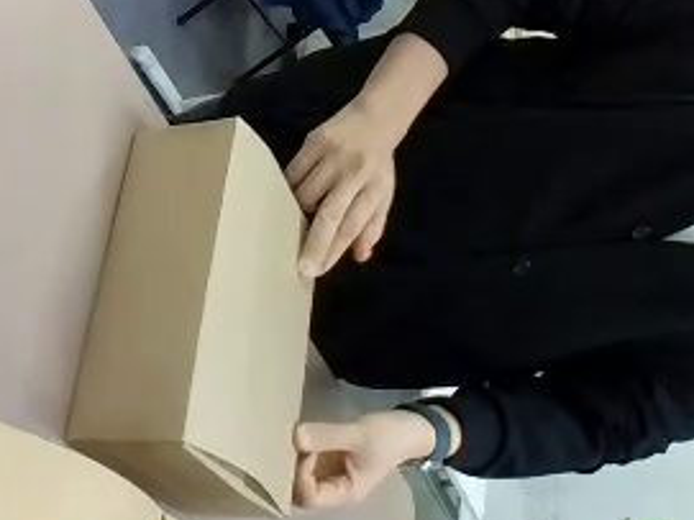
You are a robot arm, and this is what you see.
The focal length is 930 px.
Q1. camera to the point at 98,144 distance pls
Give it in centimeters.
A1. 62.5 cm

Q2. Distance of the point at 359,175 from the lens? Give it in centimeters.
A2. 76.3 cm

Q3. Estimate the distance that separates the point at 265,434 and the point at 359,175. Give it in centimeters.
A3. 24.0 cm

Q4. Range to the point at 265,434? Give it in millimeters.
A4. 634 mm

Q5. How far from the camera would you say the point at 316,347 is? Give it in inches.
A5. 40.2 in

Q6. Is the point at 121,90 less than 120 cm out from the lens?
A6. yep

